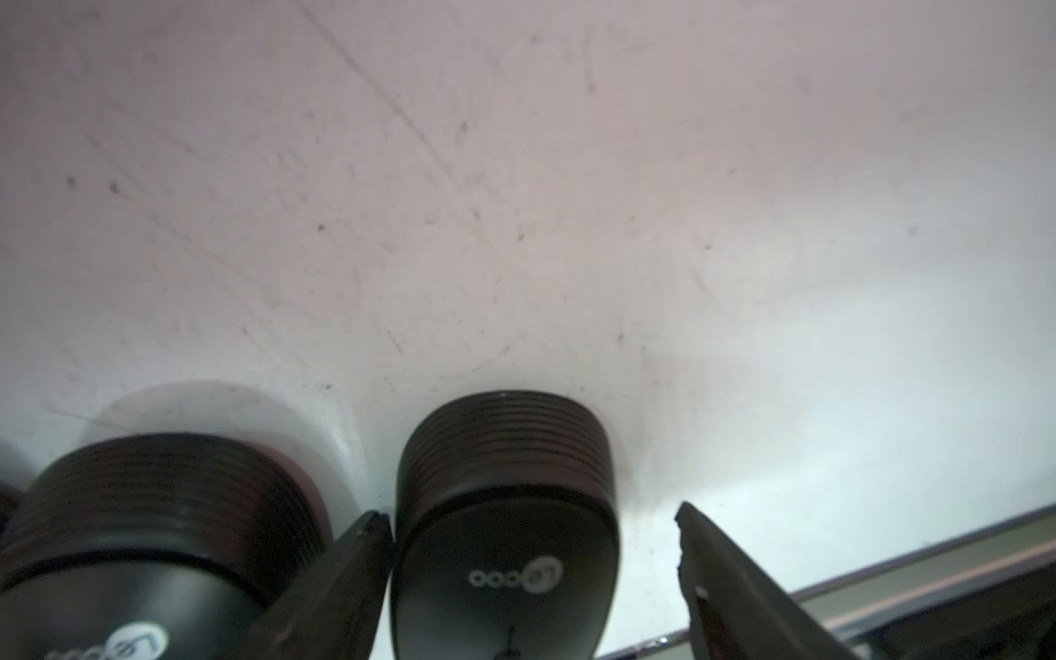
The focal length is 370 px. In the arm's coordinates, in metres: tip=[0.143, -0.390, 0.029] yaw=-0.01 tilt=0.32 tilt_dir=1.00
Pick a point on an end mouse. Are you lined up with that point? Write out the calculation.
End mouse: at (506, 526)
Going straight down, the gripper lands at: (529, 533)
Offset right in the image ~ -0.007 m
Offset up in the image ~ 0.009 m
Image right, in the arm's axes = (cos(yaw), sin(yaw)) = (cos(-0.01), sin(-0.01)) = (1.000, -0.010)
Image up, in the arm's axes = (-sin(yaw), cos(yaw)) = (0.010, 1.000)
Move = offset right * image right + offset up * image up = -0.007 * (1.000, -0.010) + 0.009 * (0.010, 1.000) = (-0.007, 0.009) m
New position = tip + move = (0.143, -0.390) + (-0.007, 0.009) = (0.136, -0.381) m
Length of the move = sqrt((-0.007)**2 + 0.009**2) = 0.011 m
Lined up (within 0.02 m)? 0.011 < 0.02, so yes
